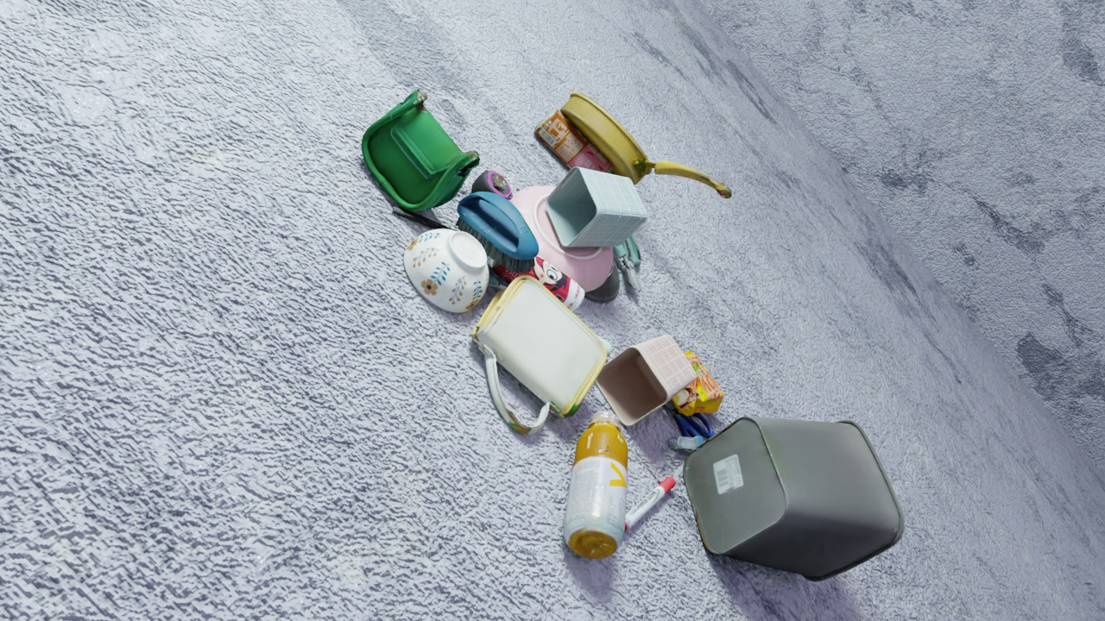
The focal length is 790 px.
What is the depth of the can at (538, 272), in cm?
109.8
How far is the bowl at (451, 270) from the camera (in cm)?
98.6
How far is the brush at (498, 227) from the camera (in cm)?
102.2
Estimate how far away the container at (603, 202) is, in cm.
115.7
